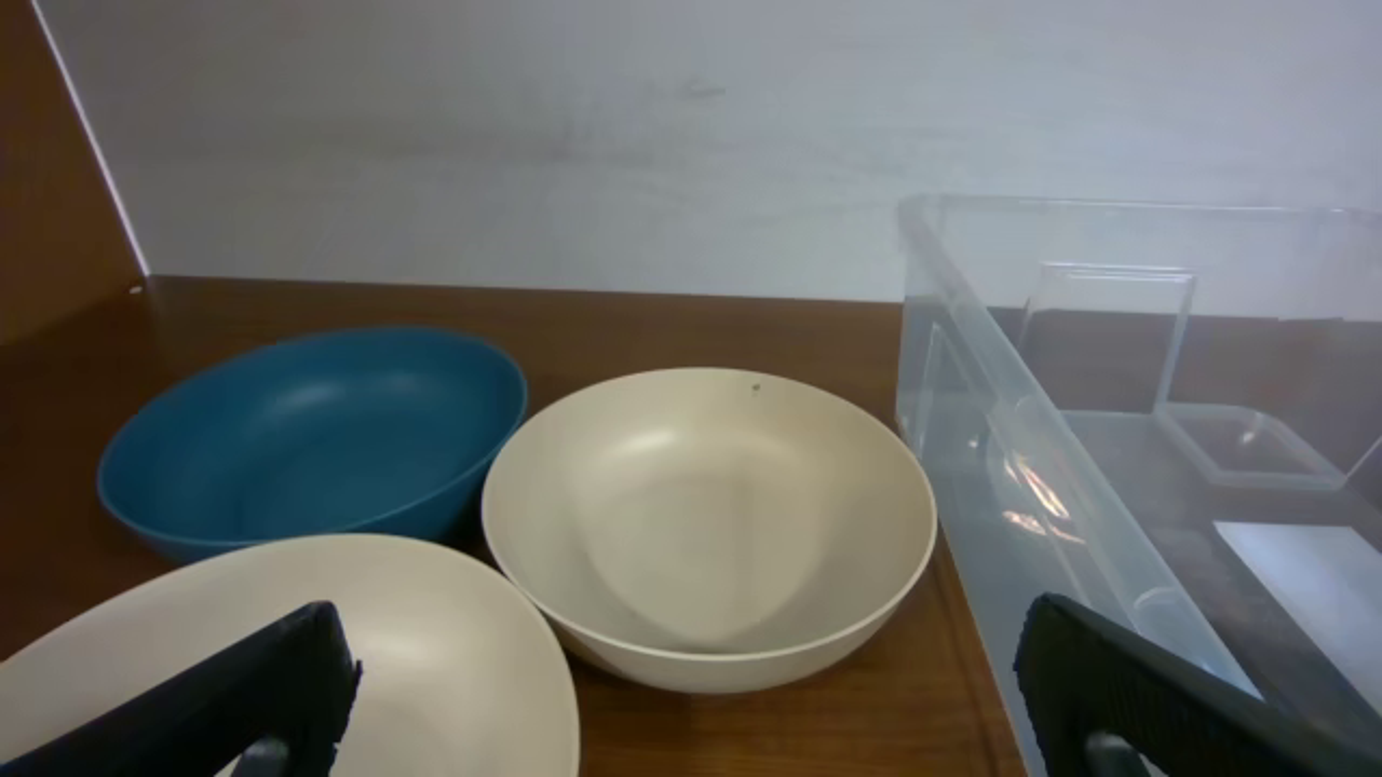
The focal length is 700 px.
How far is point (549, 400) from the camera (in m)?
0.47
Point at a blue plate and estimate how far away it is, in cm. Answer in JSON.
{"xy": [333, 434], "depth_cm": 42.6}
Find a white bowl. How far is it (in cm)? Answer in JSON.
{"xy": [707, 506], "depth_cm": 37.2}
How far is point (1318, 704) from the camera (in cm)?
27.1
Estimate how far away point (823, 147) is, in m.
0.56
